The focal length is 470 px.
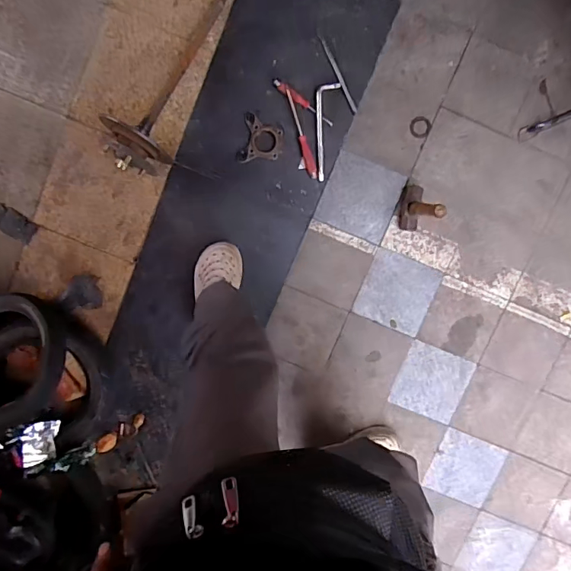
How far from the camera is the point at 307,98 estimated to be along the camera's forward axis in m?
1.225

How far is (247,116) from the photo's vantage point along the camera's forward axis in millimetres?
1245

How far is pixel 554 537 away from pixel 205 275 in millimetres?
1299

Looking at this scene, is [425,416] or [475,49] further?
[425,416]

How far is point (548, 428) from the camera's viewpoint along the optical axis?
4.538ft

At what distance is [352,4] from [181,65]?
46.7 centimetres

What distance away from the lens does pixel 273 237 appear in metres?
1.305

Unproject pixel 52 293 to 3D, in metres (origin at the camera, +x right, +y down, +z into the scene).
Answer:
(-0.648, 0.022, 1.313)

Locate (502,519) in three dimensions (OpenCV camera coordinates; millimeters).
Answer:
(649, 699, 1412)

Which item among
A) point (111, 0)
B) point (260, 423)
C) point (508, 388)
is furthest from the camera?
point (508, 388)

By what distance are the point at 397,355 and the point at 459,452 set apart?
358 mm

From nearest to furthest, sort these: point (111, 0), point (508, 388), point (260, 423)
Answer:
point (260, 423) → point (111, 0) → point (508, 388)

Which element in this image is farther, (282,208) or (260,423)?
(282,208)

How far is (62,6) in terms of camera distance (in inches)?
48.00

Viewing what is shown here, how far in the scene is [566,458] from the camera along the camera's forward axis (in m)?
1.391

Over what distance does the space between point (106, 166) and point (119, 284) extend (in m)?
0.322

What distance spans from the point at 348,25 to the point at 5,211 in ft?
3.415

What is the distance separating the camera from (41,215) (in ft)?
4.258

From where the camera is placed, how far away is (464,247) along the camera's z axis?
1.298 meters

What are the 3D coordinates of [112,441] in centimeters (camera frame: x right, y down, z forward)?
(-50.4, 45.6, 137.7)

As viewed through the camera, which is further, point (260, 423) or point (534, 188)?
point (534, 188)

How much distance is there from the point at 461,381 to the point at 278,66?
1004 mm

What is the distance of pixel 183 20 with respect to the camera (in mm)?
1218
